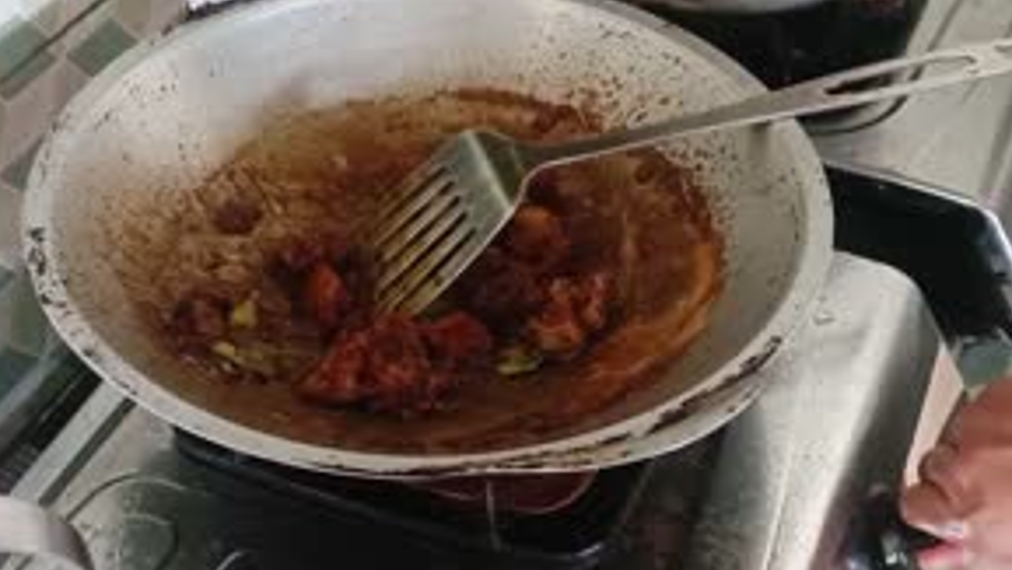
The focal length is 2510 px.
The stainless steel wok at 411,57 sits 1192 millimetres from the camera.
